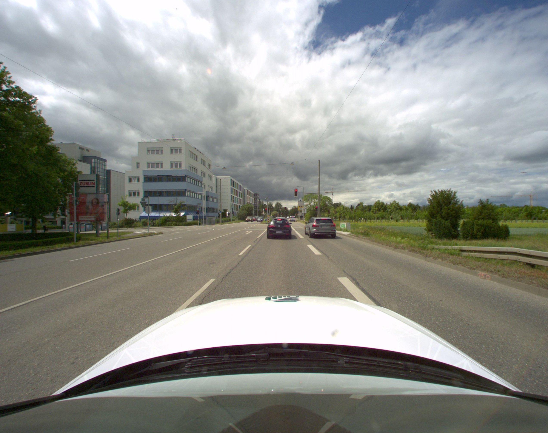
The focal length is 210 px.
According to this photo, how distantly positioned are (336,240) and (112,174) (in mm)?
79821

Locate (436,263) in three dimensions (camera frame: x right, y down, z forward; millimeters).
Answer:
(5032, 1432, 6296)

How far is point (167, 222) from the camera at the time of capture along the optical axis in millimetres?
43527

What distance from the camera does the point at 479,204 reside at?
827 inches

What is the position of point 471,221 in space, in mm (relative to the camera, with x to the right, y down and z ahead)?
(18558, 489, 19050)

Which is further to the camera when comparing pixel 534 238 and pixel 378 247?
pixel 534 238

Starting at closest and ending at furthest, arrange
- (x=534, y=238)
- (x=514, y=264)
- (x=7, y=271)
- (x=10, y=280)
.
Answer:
1. (x=514, y=264)
2. (x=10, y=280)
3. (x=7, y=271)
4. (x=534, y=238)

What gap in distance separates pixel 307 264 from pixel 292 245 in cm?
441

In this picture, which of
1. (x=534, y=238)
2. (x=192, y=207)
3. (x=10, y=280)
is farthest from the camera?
(x=192, y=207)

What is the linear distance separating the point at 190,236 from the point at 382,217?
6977 cm

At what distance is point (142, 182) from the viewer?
2130 inches

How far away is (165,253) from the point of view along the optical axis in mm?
9283

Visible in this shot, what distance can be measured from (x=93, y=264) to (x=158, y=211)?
170 feet

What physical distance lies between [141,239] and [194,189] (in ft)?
146

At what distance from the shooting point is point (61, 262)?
786 centimetres

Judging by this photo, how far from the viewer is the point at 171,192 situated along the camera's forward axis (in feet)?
176

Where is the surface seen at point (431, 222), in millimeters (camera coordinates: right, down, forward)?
(16502, 644, 21306)

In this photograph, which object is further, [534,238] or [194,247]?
[534,238]

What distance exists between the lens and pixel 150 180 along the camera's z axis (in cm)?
5671

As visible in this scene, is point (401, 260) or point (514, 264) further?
point (401, 260)

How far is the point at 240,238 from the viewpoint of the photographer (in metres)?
14.6

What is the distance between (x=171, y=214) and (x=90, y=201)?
3036cm

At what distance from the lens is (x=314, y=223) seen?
1418 cm
